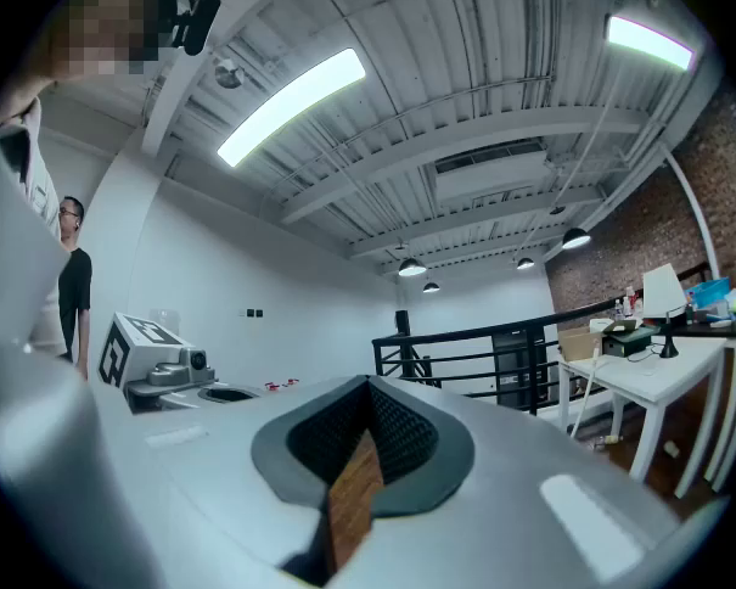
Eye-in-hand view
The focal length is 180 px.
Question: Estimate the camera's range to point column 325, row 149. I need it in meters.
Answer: 1.660

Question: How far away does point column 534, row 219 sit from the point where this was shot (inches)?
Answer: 130.6

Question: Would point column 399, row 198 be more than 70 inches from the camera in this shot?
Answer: yep

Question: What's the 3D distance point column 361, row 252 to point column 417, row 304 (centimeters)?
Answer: 360.8

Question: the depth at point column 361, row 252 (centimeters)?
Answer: 400.9

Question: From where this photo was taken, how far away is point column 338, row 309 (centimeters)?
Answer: 361.2

